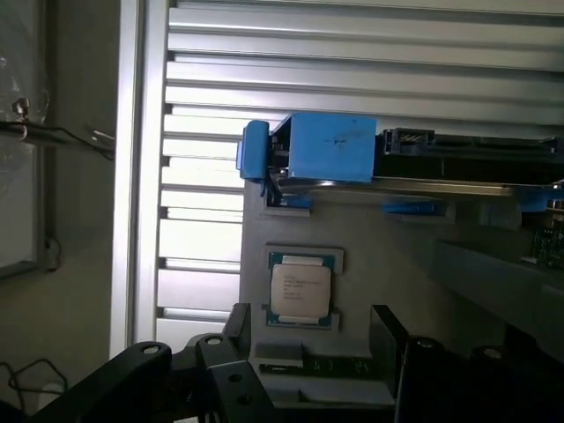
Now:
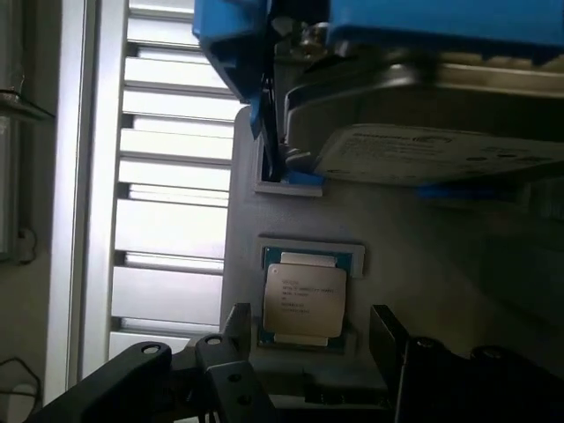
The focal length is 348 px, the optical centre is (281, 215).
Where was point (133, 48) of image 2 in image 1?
[169, 107]
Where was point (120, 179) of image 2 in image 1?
[161, 204]
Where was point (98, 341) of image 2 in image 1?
[148, 326]
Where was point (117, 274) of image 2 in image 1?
[161, 275]
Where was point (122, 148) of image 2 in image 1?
[163, 181]
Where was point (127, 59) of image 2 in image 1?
[165, 116]
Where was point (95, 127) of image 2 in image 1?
[142, 166]
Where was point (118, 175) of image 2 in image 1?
[160, 201]
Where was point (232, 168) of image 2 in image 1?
[244, 195]
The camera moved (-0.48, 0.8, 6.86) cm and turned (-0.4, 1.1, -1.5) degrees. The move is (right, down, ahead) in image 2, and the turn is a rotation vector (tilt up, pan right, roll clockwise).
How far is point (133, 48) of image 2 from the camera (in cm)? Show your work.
Same point in image 1: (169, 107)
Lens distortion: small
Without the rotation = (169, 107) rotated by (0.4, -1.1, 1.5) degrees = (164, 101)
Disparity in y = 101 − 48 = 53 px
Pixels from centre = 101 − 215 = -114 px
Depth = (focal length × move down − pixels from centre × move ahead) / disparity = (348 × 0.8 − (-114) × 6.86) / 53 = (278.4 − (-782.04)) / 53 = 1060.44 / 53 = 20.0 cm
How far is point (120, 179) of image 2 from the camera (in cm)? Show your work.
Same point in image 1: (161, 204)
Lens distortion: small
Without the rotation = (161, 204) rotated by (0.4, -1.1, 1.5) degrees = (154, 198)
Disparity in x = 154 − 120 = 34 px
Pixels from centre = 154 − 281 = -127 px
Depth = (focal length × move right − pixels from centre × move ahead) / disparity = (348 × (-0.48) − (-127) × 6.86) / 34 = (-167.04 − (-871.22)) / 34 = 704.18 / 34 = 20.7 cm
